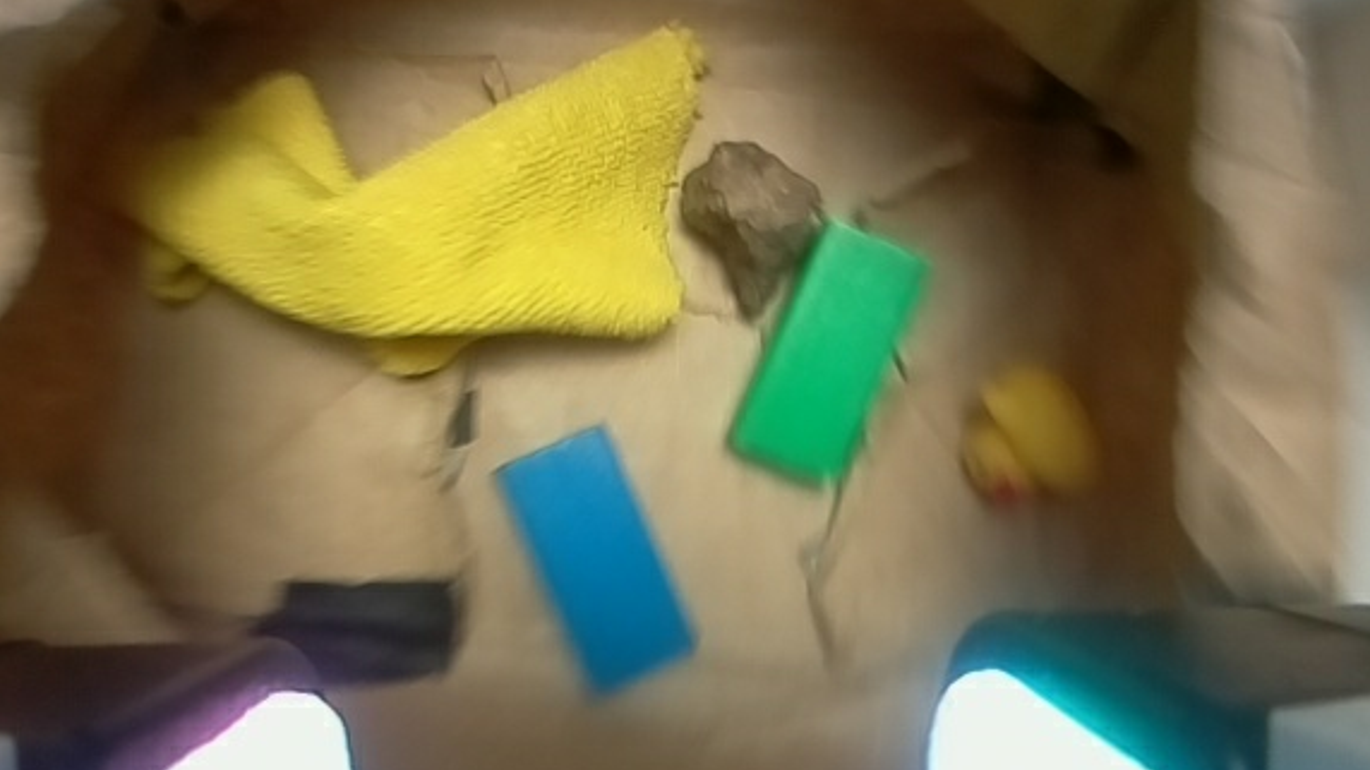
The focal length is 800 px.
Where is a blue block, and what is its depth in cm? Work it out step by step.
Location: (572, 502)
Endpoints: (548, 446), (646, 673)
Apparent span = sqrt((646 - 548)^2 + (673 - 446)^2) = 247 px
Actual span: about 6.0 cm
Depth = focal length * actual span / apparent span = 800 * 6.0 / 247 = 19.4 cm
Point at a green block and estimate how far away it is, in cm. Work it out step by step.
Location: (802, 418)
Endpoints: (780, 468), (883, 241)
Apparent span = sqrt((883 - 780)^2 + (468 - 241)^2) = 249 px
Actual span: about 6.1 cm
Depth = focal length * actual span / apparent span = 800 * 6.1 / 249 = 19.6 cm
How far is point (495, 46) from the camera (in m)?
0.204
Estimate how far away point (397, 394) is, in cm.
20.1
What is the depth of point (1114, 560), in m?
0.182
